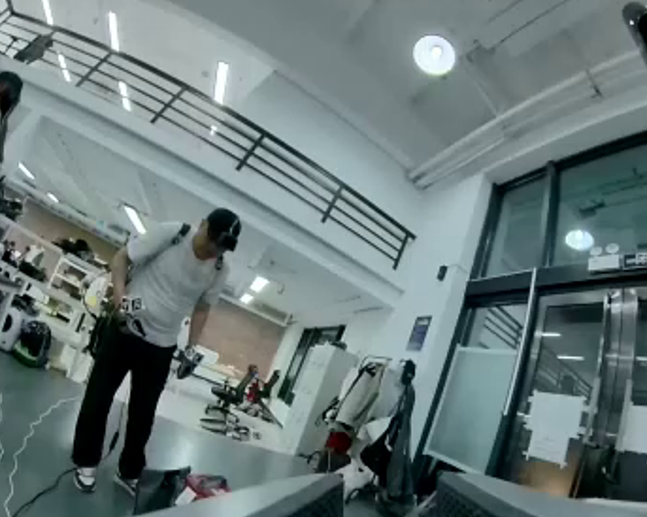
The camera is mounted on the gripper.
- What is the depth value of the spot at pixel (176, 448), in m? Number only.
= 2.28
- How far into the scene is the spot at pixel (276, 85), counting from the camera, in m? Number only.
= 4.45
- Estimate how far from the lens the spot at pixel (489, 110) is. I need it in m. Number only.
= 3.74
